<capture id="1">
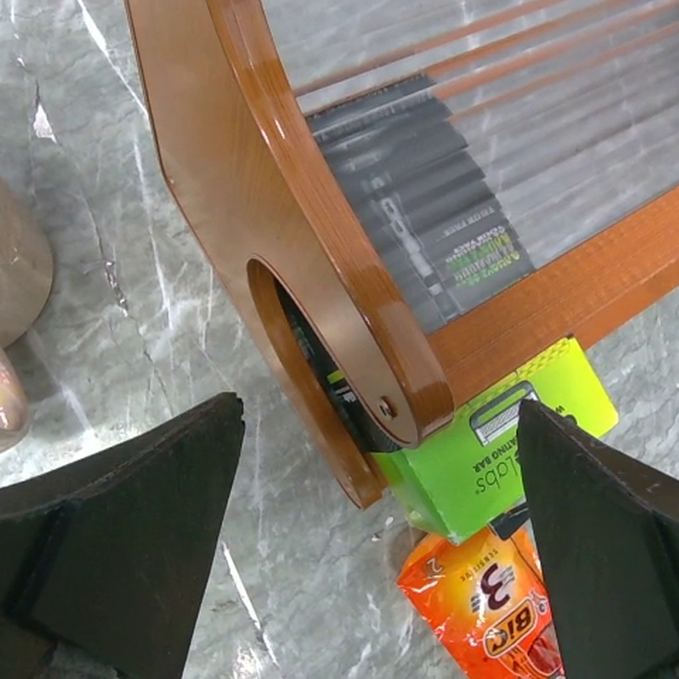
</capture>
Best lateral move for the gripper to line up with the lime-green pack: right.
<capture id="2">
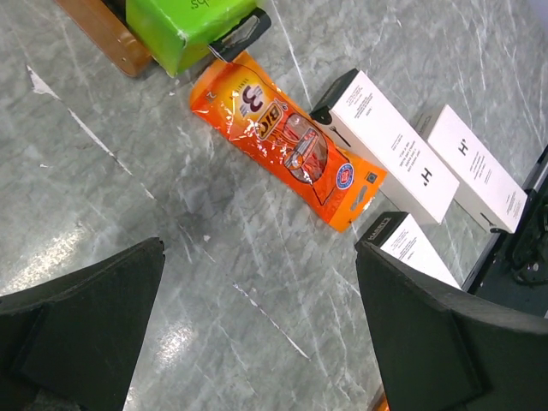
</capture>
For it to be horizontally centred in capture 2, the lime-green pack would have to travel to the right.
